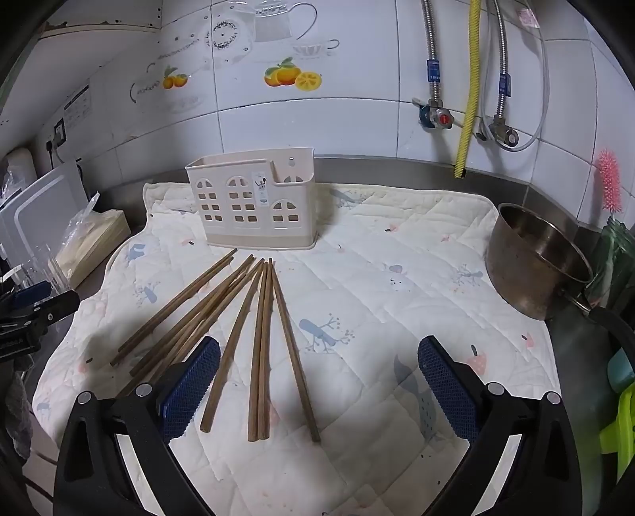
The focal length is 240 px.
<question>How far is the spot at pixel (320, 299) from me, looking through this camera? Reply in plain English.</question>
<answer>The depth at the spot at pixel (320, 299) is 28.8 centimetres.</answer>
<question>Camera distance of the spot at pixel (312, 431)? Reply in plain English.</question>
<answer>The depth at the spot at pixel (312, 431) is 16.6 centimetres.</answer>
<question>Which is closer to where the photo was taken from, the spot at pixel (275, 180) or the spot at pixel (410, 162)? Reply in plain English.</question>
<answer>Out of the spot at pixel (275, 180) and the spot at pixel (410, 162), closest to the camera is the spot at pixel (275, 180).</answer>
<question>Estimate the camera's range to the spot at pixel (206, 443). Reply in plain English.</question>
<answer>Measured from the camera, the spot at pixel (206, 443) is 15.3 centimetres away.</answer>
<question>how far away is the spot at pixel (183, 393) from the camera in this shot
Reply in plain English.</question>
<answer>In camera coordinates, the spot at pixel (183, 393) has a depth of 7.0 centimetres.</answer>
